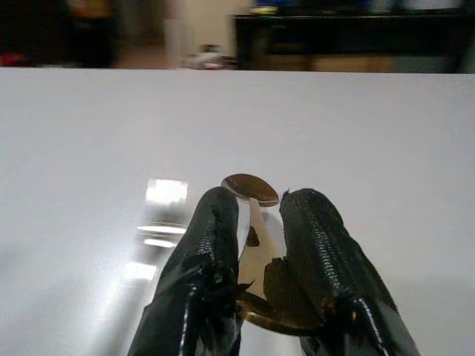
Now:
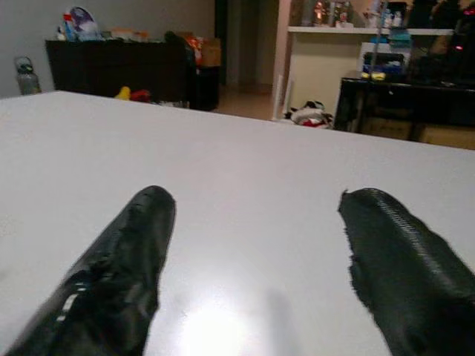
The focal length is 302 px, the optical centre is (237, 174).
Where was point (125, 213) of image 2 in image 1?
on the gripper
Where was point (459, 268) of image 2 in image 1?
on the gripper
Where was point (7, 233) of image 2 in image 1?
out of view
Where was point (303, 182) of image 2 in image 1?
[171, 128]
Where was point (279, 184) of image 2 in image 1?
[144, 134]
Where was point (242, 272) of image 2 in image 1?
[86, 233]
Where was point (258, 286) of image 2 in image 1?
[102, 243]
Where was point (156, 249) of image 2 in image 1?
on the gripper
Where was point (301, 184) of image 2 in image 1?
[168, 130]
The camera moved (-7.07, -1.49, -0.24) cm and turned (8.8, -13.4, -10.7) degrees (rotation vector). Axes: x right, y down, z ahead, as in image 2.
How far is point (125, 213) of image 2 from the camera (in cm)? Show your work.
In image 1: it moves with the camera, so can't triangulate
Depth by eye ≈ 7.9 cm
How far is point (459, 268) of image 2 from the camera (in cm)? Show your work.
In image 1: it moves with the camera, so can't triangulate
Depth by eye ≈ 6.1 cm
